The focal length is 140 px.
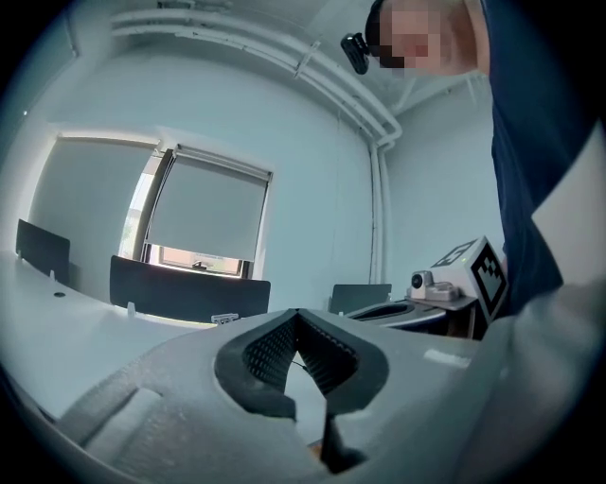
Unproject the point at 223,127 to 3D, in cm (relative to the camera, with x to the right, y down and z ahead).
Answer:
(-51.9, -75.7, 73.2)

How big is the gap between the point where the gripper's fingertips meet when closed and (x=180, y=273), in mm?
705

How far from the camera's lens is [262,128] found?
879mm

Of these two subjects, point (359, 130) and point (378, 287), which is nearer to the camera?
point (378, 287)

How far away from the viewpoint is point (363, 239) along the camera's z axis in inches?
51.21

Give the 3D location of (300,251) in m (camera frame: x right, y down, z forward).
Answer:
(-0.009, 0.078, 0.945)

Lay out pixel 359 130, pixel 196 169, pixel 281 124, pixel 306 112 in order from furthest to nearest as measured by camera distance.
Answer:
pixel 359 130 > pixel 306 112 > pixel 281 124 > pixel 196 169

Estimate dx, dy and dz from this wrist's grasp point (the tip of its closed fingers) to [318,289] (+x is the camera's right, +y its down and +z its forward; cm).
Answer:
(11.2, 30.6, 88.6)

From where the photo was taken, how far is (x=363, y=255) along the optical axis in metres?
1.28

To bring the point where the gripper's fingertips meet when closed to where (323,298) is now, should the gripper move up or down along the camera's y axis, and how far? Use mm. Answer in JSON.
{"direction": "down", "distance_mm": 379}

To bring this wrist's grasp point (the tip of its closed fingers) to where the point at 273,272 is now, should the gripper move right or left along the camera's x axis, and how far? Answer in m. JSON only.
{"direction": "left", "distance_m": 0.180}

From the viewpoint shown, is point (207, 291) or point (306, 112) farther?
point (306, 112)

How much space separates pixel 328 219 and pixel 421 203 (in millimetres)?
1055

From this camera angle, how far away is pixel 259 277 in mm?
828

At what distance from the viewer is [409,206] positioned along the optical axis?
129.8 centimetres

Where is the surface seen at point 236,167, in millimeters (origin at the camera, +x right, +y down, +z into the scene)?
(-480, -532, 924)

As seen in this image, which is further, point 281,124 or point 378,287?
point 378,287

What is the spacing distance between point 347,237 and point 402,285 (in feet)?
2.55

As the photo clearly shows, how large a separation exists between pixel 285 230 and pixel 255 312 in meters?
0.52

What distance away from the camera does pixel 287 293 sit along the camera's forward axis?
870 millimetres

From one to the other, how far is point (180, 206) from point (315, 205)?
3.069 ft

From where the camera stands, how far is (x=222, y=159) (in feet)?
2.85

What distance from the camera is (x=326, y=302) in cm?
102.4

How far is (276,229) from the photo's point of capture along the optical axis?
872 mm

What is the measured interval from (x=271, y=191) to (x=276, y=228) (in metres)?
0.31

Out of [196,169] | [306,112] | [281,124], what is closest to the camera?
[196,169]

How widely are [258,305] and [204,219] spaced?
0.64 metres
